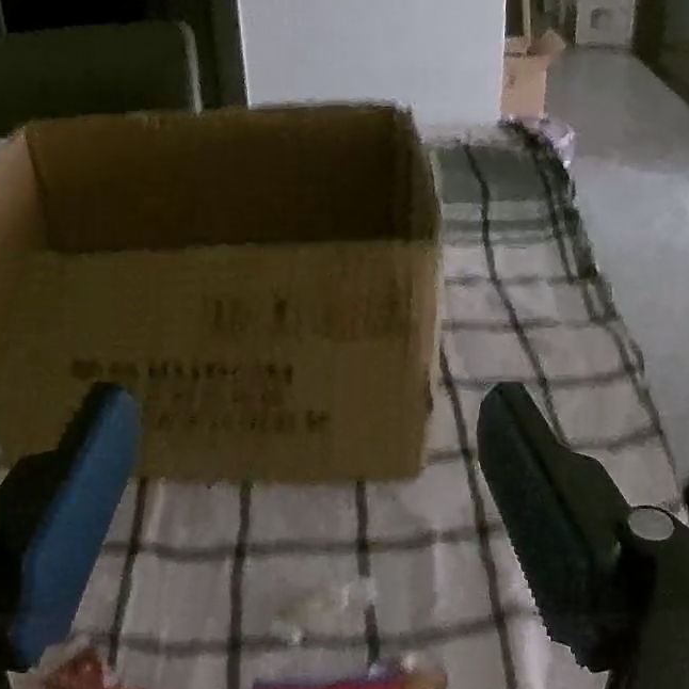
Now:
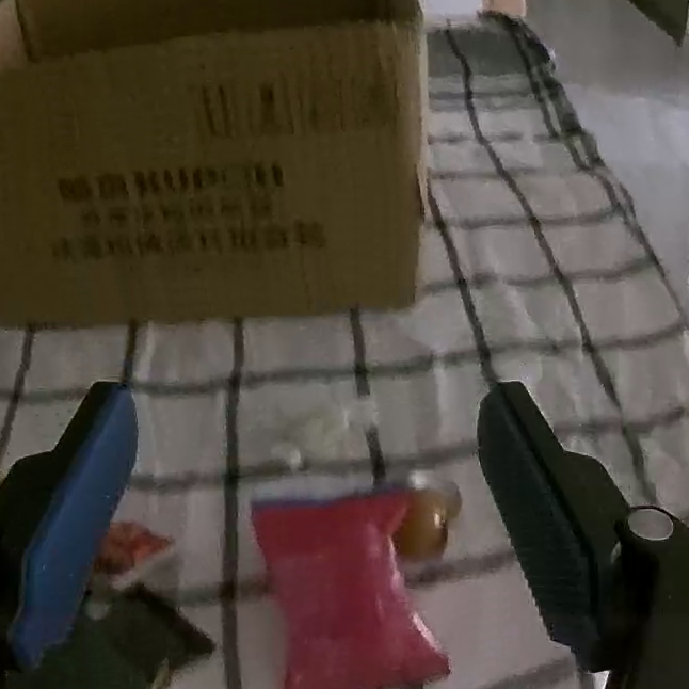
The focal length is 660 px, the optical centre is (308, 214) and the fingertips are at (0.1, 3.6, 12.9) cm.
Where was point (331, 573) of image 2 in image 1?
out of view
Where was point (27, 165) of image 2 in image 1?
[37, 345]
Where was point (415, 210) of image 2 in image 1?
[422, 400]
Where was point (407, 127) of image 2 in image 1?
[420, 334]
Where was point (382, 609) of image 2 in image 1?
out of view
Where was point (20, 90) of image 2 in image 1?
[31, 278]
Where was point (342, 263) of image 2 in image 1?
[349, 445]
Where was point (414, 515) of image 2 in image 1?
out of view
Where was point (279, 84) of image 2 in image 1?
[294, 297]
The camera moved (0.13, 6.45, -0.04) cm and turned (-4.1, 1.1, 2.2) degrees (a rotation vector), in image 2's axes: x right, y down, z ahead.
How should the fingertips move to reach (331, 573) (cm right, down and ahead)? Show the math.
Same point in image 1: out of view, so can't triangulate
Depth by eye ≈ 19.6 cm
Right of the camera ≈ 0.8 cm
Down from the camera ≈ 11.9 cm
From the fingertips = (right, down, depth) − fingertips = (0.8, 11.9, 19.6) − (0.1, 3.6, 12.9) = (0.7, 8.3, 6.7) cm
Would the fingertips close on that exact spot? no
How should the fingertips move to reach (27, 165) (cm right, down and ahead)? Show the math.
Same point in image 1: (37, 345)
Lens distortion: too large to triangulate
Depth by eye ≈ 27.4 cm
Right of the camera ≈ -12.5 cm
Down from the camera ≈ -2.2 cm
From the fingertips = (right, down, depth) − fingertips = (-12.5, -2.2, 27.4) − (0.1, 3.6, 12.9) = (-12.6, -5.8, 14.5) cm
Would the fingertips close on that exact spot? no
